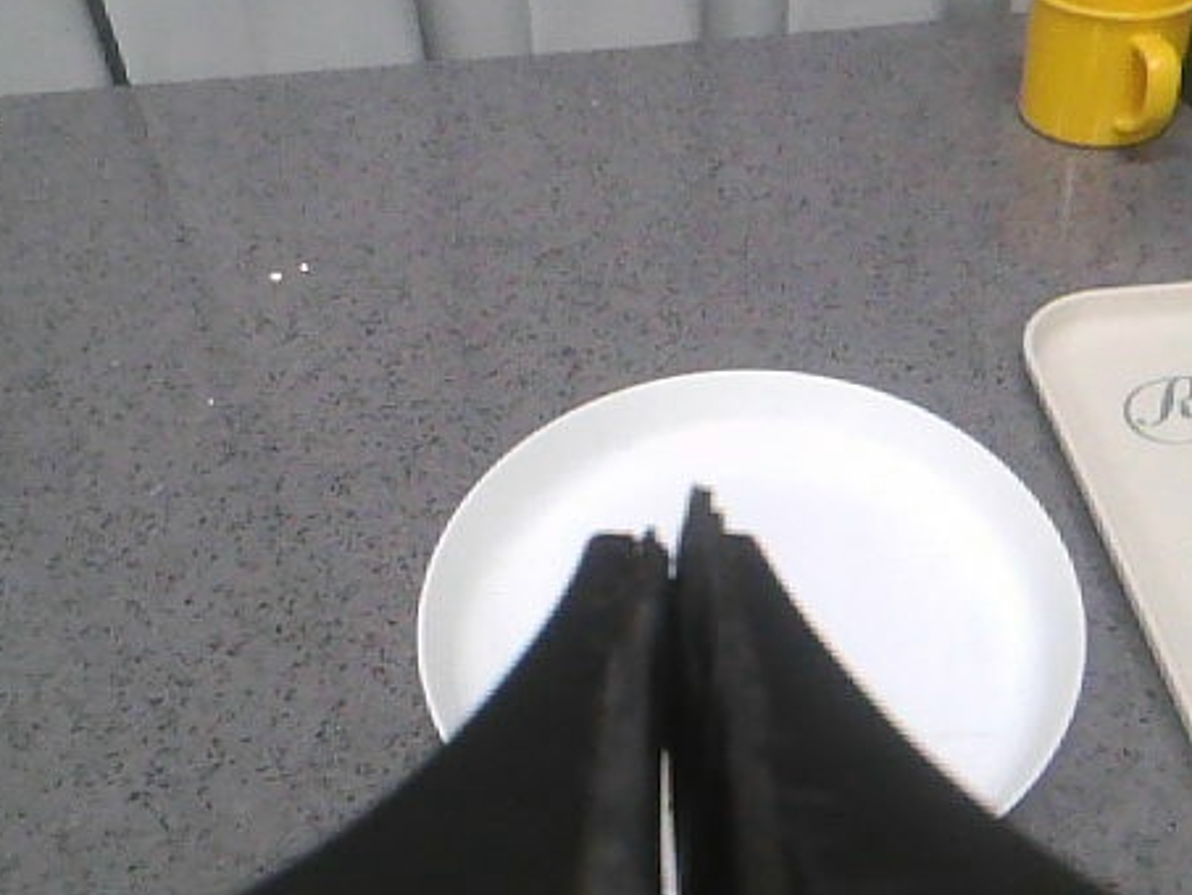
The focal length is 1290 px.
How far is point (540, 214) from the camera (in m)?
0.56
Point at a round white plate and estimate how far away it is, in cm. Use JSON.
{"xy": [930, 572], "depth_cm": 39.3}
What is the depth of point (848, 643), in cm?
37.6
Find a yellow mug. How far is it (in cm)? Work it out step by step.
Pixel: (1111, 19)
Edges: (1028, 39), (1186, 48)
Span in the image = √((1186 − 1028)² + (48 − 39)²) = 158 px
Real span ≈ 6.5 cm
Depth = focal length × real span / span in the image = 1290 × 6.5 / 158 = 53.1 cm
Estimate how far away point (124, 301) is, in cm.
52.5
